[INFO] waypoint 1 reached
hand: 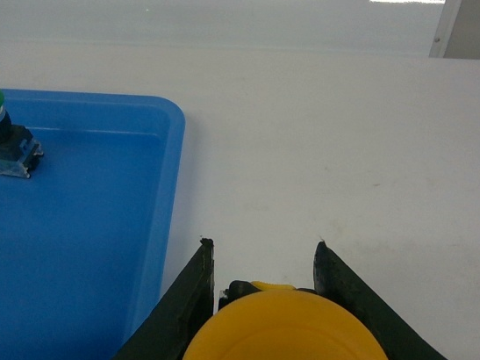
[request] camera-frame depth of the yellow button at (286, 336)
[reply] 6.2cm.
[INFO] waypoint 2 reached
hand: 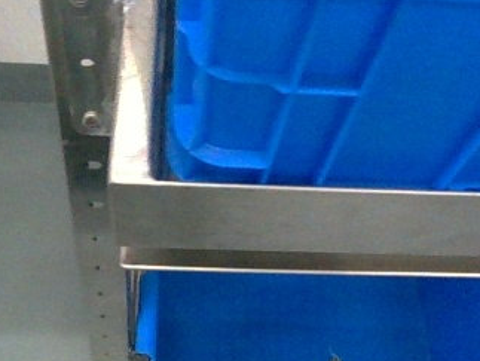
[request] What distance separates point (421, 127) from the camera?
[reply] 28.7cm.
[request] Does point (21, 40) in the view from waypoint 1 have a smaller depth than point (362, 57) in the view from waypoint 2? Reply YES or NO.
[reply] NO.
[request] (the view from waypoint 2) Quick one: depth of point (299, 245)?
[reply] 35.1cm.
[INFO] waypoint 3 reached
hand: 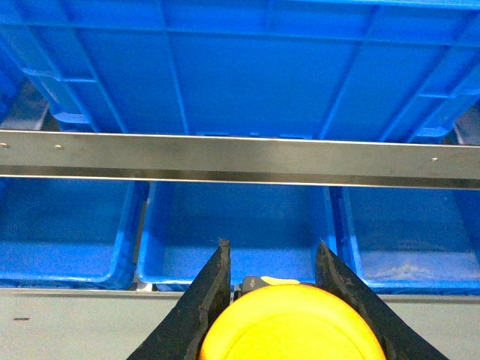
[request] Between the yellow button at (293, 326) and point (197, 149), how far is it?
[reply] 25.9cm.
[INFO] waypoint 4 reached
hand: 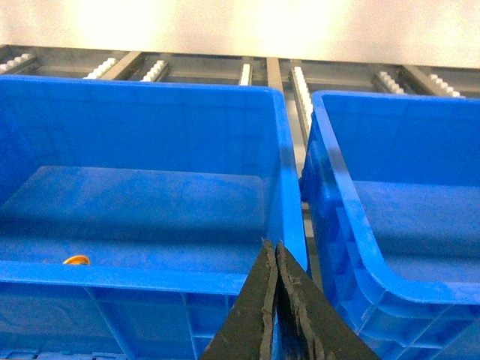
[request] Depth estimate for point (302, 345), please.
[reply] 6.9cm.
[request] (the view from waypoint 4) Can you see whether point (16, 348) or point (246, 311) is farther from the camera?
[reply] Point (16, 348).
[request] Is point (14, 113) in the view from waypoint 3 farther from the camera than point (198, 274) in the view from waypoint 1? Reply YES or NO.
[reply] YES.
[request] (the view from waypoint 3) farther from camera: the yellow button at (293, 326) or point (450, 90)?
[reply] Point (450, 90).
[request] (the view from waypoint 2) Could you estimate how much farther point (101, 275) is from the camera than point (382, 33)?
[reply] 38.5cm.
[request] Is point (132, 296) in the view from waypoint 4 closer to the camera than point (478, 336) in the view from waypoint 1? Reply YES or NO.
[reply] YES.
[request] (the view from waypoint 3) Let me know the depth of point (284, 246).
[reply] 78.0cm.
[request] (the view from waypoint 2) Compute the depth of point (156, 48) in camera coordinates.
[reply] 35.5cm.
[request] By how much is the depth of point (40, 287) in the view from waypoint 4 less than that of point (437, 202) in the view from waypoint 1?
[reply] 11.8cm.
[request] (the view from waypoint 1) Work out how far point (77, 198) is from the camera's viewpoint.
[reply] 29.3cm.
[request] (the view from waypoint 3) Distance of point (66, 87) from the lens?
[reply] 24.3cm.
